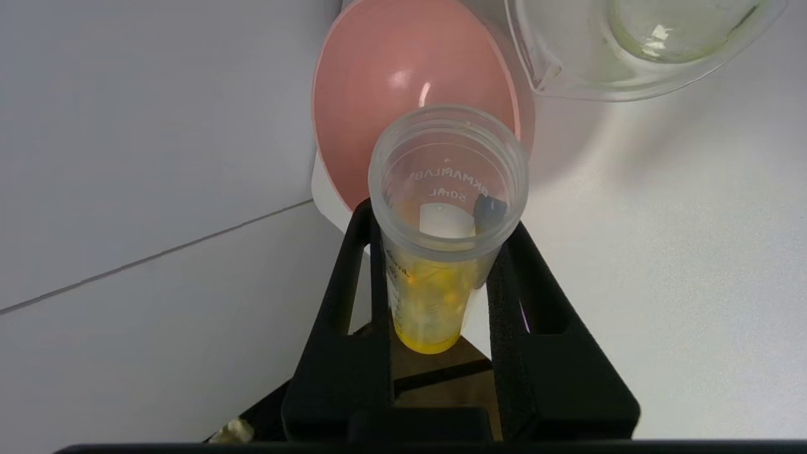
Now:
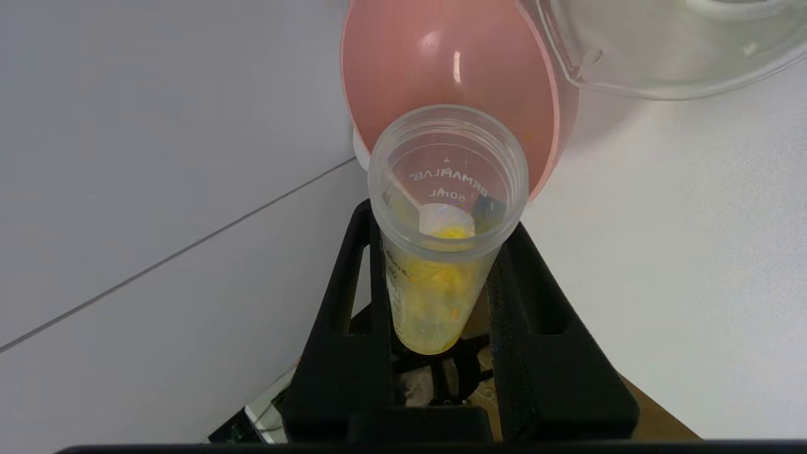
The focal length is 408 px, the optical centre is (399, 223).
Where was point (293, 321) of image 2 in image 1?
[226, 374]
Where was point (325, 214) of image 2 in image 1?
[276, 255]
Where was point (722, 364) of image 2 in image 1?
[669, 407]
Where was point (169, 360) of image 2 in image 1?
[72, 407]
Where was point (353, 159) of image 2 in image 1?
[309, 201]
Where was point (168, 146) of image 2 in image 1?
[121, 150]
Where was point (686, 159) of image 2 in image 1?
[629, 198]
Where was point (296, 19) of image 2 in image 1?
[273, 50]
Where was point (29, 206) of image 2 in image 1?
out of view
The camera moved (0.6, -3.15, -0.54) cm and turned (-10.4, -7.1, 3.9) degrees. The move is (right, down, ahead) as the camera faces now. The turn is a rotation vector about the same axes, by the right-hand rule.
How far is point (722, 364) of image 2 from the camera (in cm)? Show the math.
Match in image 1: (669, 407)
Lens distortion: small
With the camera's turn undone = (669, 407) rotated by (10.4, 7.1, -3.9) degrees = (739, 316)
Disparity in y = 316 − 364 = -48 px
Pixels from centre = 316 − 223 = 93 px
Depth = (focal length × move down − pixels from centre × move ahead) ÷ disparity = (408 × (-3.15) − 93 × (-0.54)) ÷ (-48) = (-1285.2 − (-50.22)) ÷ (-48) = -1234.98 ÷ (-48) = 25.7 cm
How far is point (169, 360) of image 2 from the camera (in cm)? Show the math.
Match in image 1: (72, 407)
Lens distortion: small
With the camera's turn undone = (72, 407) rotated by (10.4, 7.1, -3.9) degrees = (173, 330)
Disparity in y = 330 − 360 = -30 px
Pixels from centre = 330 − 223 = 107 px
Depth = (focal length × move down − pixels from centre × move ahead) ÷ disparity = (408 × (-3.15) − 107 × (-0.54)) ÷ (-30) = (-1285.2 − (-57.78)) ÷ (-30) = -1227.42 ÷ (-30) = 40.9 cm
